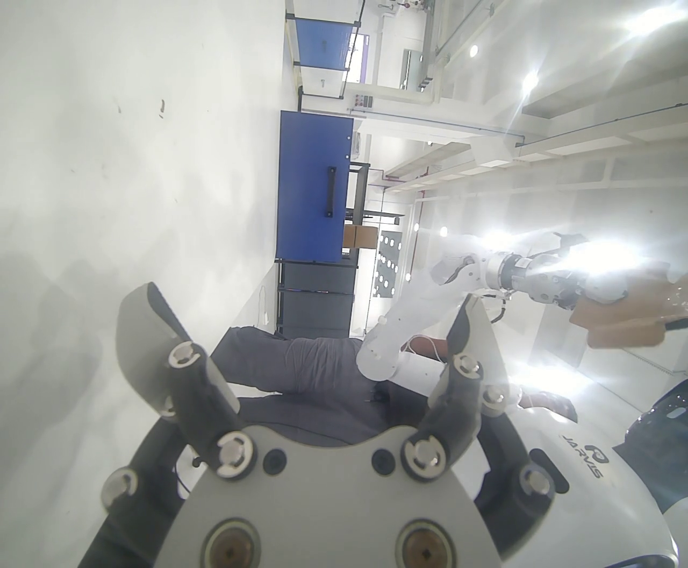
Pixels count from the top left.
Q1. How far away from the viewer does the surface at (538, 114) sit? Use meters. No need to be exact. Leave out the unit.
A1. 4.46

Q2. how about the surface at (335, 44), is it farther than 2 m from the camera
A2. Yes

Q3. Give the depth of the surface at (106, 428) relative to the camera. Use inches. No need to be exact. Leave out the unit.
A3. 5

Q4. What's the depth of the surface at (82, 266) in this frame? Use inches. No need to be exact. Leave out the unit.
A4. 4

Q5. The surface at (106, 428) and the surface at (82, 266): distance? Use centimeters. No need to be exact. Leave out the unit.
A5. 8

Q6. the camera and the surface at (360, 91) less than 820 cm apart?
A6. Yes

